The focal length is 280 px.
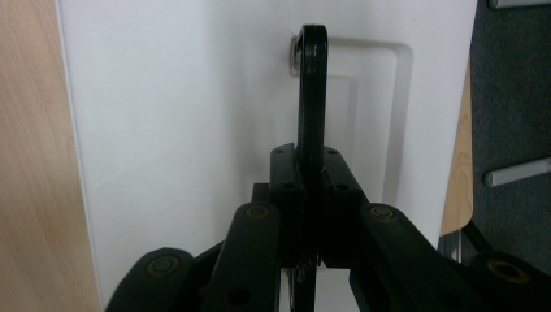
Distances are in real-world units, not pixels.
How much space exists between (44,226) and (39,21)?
182 mm

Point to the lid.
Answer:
[195,130]

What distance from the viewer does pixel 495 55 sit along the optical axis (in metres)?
1.133

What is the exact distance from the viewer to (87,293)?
0.284 m

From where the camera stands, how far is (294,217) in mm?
80

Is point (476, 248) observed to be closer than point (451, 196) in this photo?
No

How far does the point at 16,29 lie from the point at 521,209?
5.928ft

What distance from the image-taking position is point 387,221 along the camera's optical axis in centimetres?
7.1

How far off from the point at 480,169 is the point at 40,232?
4.806 ft

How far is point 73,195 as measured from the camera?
266 millimetres

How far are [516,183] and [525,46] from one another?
0.604 metres

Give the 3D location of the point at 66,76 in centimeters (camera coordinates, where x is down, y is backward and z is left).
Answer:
(-6.9, -24.2, 18.0)

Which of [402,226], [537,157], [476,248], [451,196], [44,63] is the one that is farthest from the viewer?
[537,157]

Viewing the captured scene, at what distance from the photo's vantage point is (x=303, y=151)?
90mm

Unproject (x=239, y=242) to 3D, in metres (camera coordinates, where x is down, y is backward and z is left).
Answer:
(0.020, -0.064, 0.008)

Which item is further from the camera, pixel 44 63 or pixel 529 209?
pixel 529 209

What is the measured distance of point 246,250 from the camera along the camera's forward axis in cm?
6.1

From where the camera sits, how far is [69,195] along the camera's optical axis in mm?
265
